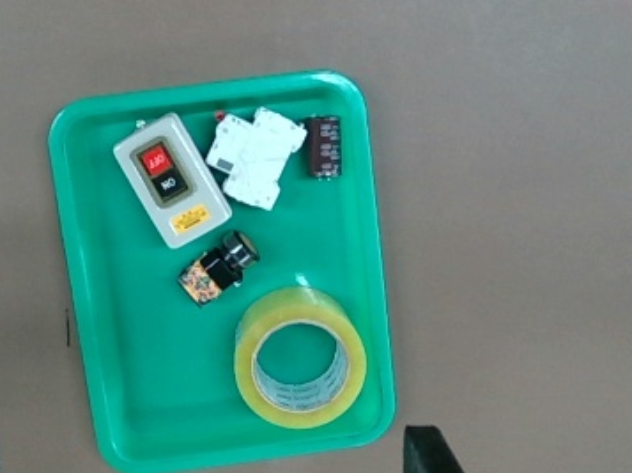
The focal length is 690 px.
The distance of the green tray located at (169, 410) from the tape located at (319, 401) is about 141mm.
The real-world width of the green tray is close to 265mm.
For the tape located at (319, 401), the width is 109mm.
